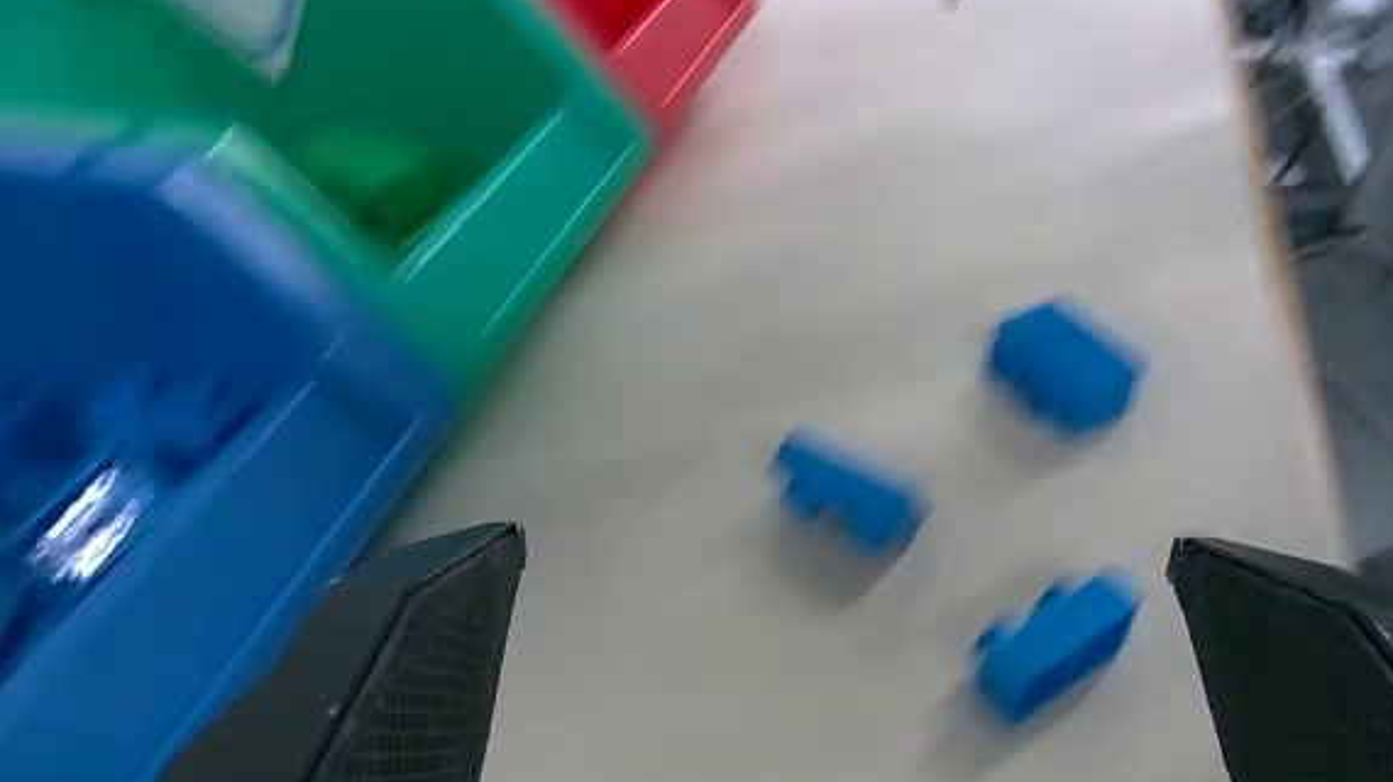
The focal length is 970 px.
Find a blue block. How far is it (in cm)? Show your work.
Pixel: (1076, 631)
Opposite edges: (980, 691), (1131, 591)
Size in the image = sqrt((1131 - 980)^2 + (691 - 591)^2) = 181 px
Actual size: about 3.3 cm
Distance from the camera = focal length * actual size / size in the image = 970 * 3.3 / 181 = 17.7 cm
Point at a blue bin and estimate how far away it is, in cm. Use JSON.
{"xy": [211, 419], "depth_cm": 19.9}
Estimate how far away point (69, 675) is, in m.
0.136
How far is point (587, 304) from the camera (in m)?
0.273
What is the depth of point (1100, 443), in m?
0.223
